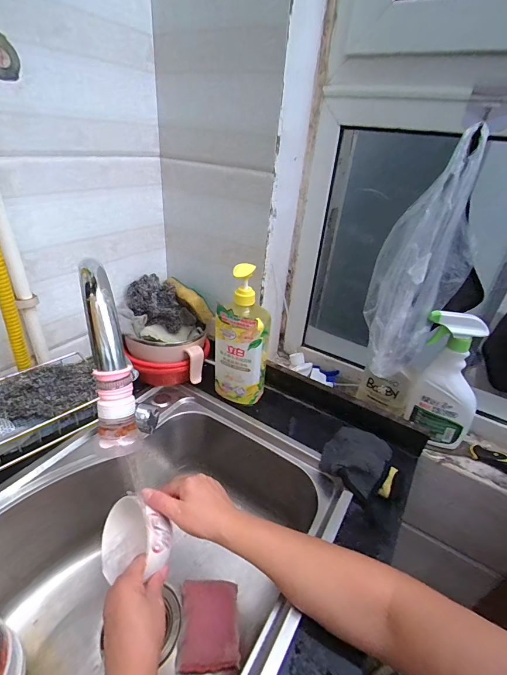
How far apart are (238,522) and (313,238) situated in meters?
0.504

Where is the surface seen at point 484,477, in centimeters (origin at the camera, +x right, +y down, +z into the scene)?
(38.7, 23.4, 55.7)

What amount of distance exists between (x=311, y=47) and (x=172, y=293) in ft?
1.512

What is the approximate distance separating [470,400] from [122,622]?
57.2cm

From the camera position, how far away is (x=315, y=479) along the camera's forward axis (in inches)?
21.04

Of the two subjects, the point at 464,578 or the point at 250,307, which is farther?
the point at 464,578

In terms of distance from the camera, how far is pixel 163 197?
26.29 inches

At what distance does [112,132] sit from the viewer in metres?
0.546

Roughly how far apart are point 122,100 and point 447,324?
0.631 m

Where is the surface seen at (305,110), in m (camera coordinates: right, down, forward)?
(0.084, -0.367, 0.538)

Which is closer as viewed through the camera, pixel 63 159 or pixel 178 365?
pixel 63 159

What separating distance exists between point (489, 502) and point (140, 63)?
36.67 inches

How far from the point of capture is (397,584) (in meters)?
0.338

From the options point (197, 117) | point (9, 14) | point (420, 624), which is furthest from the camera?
point (197, 117)

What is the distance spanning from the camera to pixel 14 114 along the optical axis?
42.5 cm

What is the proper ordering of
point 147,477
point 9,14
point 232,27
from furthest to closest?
point 147,477 → point 232,27 → point 9,14

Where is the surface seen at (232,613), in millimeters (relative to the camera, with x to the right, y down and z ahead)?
(-32, 421, 505)

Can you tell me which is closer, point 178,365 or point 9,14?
point 9,14

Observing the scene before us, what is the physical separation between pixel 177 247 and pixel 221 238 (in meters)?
0.139

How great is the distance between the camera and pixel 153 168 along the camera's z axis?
0.633m

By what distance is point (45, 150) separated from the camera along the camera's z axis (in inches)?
18.60

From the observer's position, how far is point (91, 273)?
30.2 centimetres

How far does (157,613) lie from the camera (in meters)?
0.358
